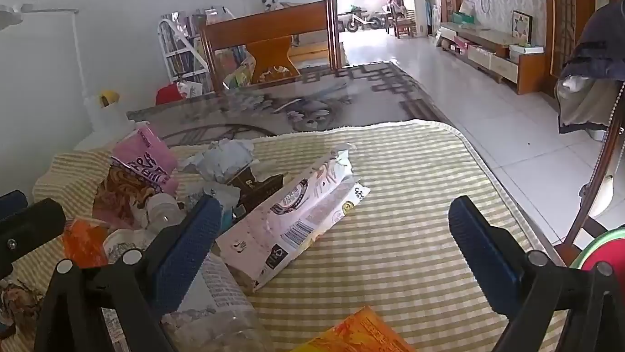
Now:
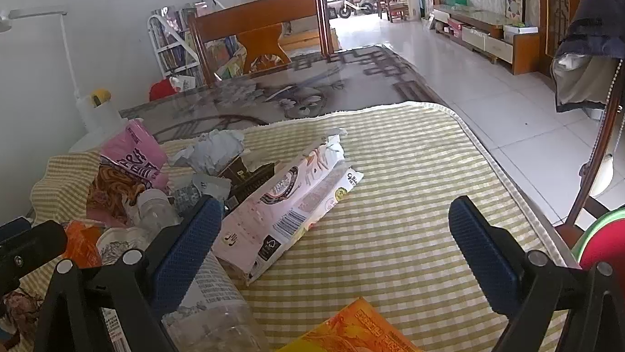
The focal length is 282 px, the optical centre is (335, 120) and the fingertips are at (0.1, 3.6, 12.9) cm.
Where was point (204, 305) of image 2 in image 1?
[213, 309]
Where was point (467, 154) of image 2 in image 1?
[470, 173]
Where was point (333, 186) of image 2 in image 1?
[341, 200]
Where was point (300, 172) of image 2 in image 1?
[310, 184]
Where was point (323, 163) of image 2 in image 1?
[331, 177]
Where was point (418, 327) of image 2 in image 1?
[420, 336]
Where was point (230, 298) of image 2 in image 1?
[238, 303]
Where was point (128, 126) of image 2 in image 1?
[139, 130]
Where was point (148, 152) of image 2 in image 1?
[158, 157]
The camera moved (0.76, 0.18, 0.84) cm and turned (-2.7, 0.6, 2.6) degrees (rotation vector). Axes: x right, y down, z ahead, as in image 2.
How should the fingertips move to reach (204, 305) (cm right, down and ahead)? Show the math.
Match in image 1: (213, 309)
Lens distortion: too large to triangulate
Depth by eye ≈ 12.3 cm
Right of the camera ≈ -7.6 cm
Down from the camera ≈ 10.6 cm
From the fingertips = (right, down, depth) − fingertips = (-7.6, 10.6, 12.3) − (0.1, 3.6, 12.9) = (-7.7, 7.0, -0.6) cm
Is that point where the fingertips would close? no
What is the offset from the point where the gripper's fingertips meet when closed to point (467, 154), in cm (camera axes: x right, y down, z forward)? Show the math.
Match in image 1: (470, 173)
Lens distortion: too large to triangulate
Depth by eye ≈ 28.5 cm
Right of the camera ≈ 14.5 cm
Down from the camera ≈ 3.7 cm
From the fingertips = (right, down, depth) − fingertips = (14.5, 3.7, 28.5) − (0.1, 3.6, 12.9) = (14.4, 0.1, 15.6) cm
Is that point where the fingertips would close? no
